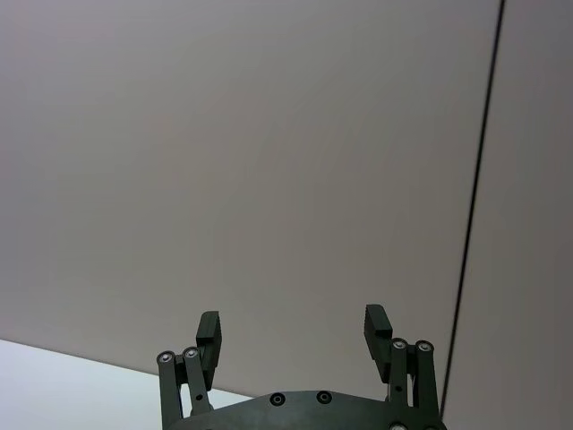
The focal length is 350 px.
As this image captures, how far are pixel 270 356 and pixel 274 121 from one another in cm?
28.0

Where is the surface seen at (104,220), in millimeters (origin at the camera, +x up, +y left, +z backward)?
(-7, 230, -448)

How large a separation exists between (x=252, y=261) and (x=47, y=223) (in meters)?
0.291

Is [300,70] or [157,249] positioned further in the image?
[157,249]

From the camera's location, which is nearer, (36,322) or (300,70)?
(300,70)

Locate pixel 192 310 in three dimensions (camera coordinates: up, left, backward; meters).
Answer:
(-0.120, 0.117, -0.445)

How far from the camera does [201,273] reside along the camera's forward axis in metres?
0.430

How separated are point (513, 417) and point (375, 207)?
0.886 ft

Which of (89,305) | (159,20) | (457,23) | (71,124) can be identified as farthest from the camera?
(89,305)

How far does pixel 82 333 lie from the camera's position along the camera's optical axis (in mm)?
499

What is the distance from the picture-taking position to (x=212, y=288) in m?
0.431

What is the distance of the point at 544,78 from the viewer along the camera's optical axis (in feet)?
0.984

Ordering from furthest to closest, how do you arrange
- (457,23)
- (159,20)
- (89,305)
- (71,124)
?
(89,305), (71,124), (159,20), (457,23)

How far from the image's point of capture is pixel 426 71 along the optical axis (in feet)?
1.060

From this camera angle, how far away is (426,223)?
0.353m

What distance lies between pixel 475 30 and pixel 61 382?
0.608 meters

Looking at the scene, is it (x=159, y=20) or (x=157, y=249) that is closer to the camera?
(x=159, y=20)

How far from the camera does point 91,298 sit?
48.1 cm

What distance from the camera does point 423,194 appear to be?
0.347 m

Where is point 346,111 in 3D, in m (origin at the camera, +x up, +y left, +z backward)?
(0.103, -0.061, -0.348)

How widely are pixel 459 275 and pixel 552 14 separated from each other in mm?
240

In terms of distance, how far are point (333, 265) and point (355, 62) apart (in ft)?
0.684

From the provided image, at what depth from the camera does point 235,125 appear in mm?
379
